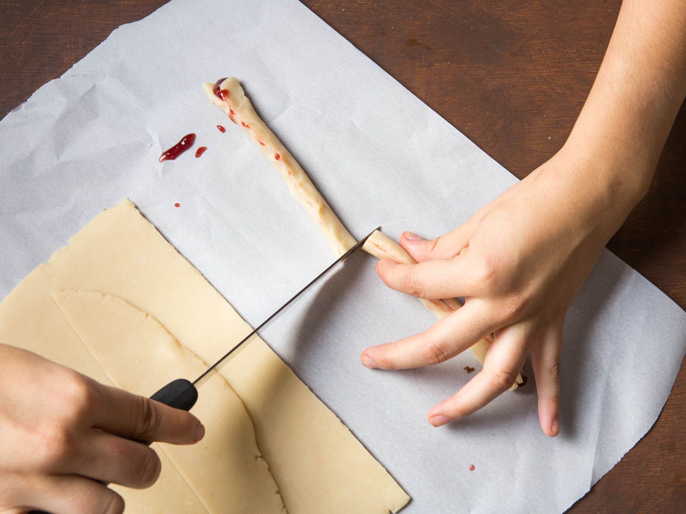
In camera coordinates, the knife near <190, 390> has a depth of 15 in.
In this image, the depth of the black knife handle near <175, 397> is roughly 15 in.
